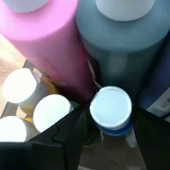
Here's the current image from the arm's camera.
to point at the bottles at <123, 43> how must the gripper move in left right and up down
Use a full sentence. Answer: Pointing the fingers straight at the bottles at <123, 43> calls for a shift of 3 mm right and 49 mm up.
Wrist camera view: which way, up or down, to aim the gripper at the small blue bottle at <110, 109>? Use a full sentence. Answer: Judging by the wrist camera, the tool tip reaches alignment with the small blue bottle at <110, 109> by moving up.
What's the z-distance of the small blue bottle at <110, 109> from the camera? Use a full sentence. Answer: The small blue bottle at <110, 109> sits 90 mm from the camera.
